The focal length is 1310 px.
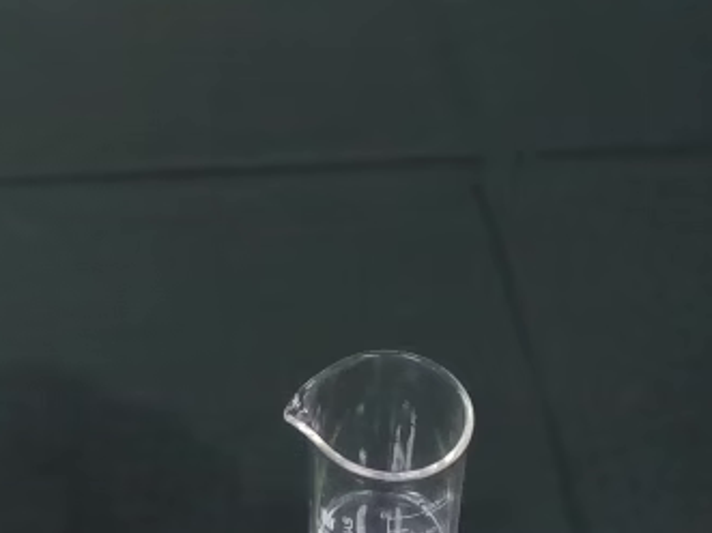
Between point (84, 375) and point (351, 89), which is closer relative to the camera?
point (84, 375)

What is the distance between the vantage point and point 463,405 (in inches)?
21.05

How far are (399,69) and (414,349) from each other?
0.864ft

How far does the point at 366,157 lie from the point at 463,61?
12.8cm

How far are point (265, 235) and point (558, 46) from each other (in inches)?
11.02

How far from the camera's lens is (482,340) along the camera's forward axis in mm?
699

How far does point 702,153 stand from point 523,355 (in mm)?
216

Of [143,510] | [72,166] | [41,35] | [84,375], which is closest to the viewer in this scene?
[143,510]

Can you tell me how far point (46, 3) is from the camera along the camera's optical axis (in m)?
0.94

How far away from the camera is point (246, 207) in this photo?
77.4cm

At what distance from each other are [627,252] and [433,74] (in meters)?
0.20

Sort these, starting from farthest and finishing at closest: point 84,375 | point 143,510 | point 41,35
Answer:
point 41,35
point 84,375
point 143,510

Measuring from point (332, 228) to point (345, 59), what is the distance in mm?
180

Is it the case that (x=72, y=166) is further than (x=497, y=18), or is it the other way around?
(x=497, y=18)

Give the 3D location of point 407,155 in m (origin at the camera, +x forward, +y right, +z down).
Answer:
(0.815, 0.032, -0.069)

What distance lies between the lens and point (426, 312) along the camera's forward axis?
71.3 cm

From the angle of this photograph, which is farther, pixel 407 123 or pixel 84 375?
pixel 407 123

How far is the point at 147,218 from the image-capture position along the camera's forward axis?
30.12 inches

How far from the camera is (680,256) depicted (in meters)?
0.75

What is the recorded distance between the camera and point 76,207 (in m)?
0.77

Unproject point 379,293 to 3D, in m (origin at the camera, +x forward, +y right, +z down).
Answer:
(0.723, 0.013, 0.015)

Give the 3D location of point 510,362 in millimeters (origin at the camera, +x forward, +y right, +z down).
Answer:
(687, 80, 49)

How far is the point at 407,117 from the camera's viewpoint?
845mm
